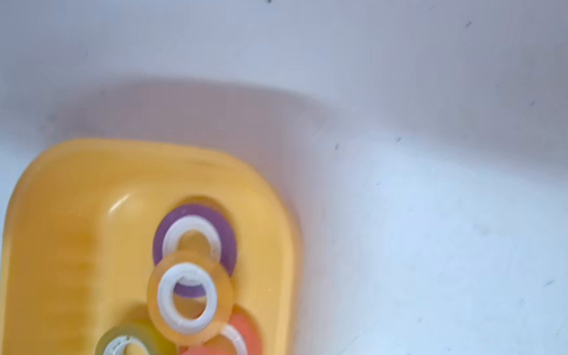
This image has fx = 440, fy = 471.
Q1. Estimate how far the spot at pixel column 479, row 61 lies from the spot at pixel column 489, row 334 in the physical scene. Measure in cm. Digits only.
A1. 13.9

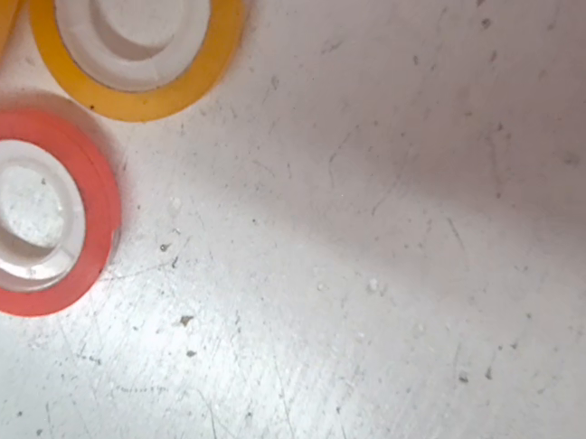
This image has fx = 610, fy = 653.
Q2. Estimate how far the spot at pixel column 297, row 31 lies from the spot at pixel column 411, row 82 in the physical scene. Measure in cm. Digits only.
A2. 3.0

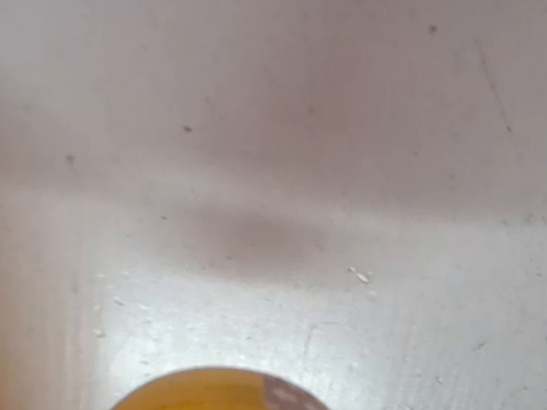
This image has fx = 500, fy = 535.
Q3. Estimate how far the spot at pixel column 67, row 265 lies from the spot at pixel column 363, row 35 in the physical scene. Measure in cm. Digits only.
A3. 10.4

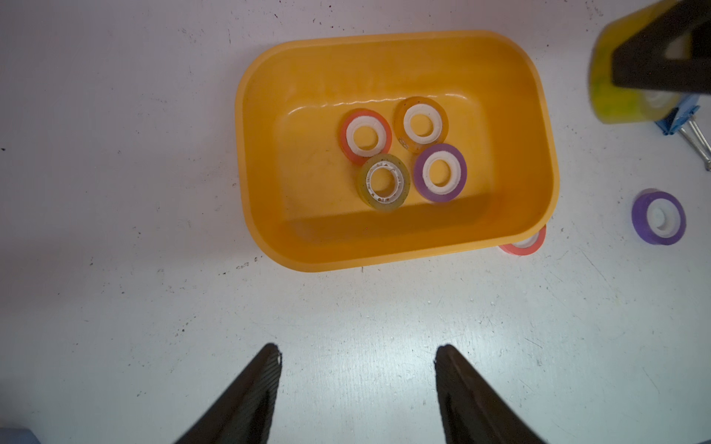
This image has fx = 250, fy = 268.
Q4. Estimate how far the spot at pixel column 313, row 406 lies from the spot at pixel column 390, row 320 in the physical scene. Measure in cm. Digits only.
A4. 10.0

